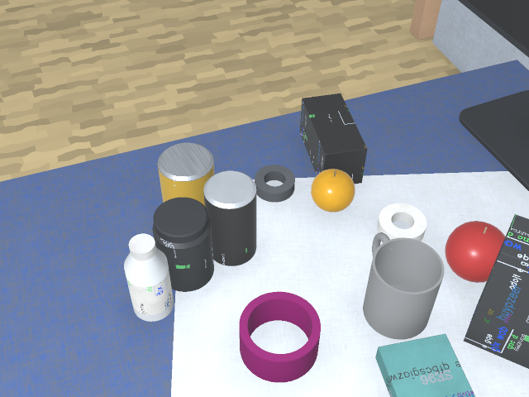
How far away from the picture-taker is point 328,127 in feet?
3.241

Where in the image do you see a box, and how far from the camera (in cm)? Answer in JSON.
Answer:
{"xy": [332, 136], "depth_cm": 97.5}

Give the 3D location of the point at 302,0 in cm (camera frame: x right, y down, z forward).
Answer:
(16.1, -84.8, 285.2)

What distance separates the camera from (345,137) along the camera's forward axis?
973 mm

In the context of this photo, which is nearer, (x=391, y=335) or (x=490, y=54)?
(x=391, y=335)

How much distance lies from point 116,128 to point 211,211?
59.87 inches

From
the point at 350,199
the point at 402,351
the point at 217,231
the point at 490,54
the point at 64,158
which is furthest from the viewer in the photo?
the point at 490,54

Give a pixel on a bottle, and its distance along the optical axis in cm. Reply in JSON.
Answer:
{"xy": [148, 279], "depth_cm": 77.5}

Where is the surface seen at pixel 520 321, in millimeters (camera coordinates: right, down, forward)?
(287, 138, 748)

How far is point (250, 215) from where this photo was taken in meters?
0.838

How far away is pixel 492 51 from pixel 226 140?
1540 mm

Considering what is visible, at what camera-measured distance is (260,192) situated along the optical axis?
97.6cm

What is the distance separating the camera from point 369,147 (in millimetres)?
1065

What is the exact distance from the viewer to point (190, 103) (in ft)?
7.738

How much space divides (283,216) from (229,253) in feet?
0.406

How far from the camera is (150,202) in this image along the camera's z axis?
0.978 metres

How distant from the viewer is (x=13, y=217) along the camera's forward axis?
3.130 ft

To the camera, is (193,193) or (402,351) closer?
(402,351)

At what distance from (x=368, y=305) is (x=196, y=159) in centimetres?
29.2
